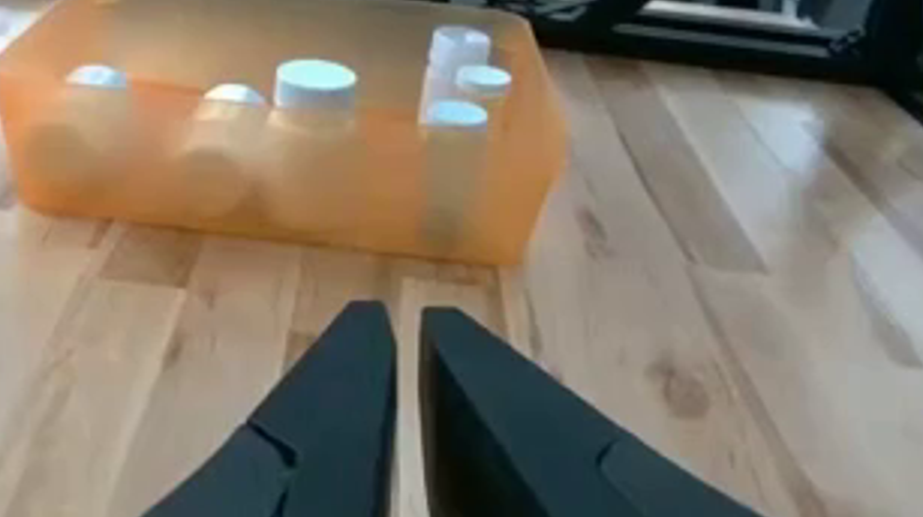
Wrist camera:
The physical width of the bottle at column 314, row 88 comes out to 3.7 cm.
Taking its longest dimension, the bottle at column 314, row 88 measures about 7.6 cm.
